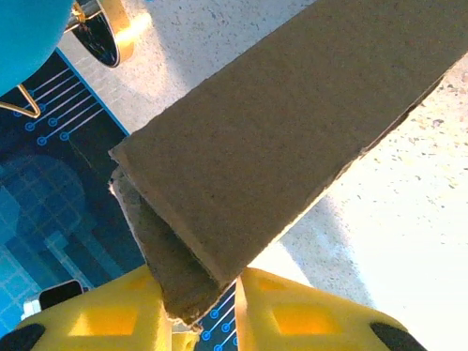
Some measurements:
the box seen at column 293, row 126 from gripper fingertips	4.5 cm
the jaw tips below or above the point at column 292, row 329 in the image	above
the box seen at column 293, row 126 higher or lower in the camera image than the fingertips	higher
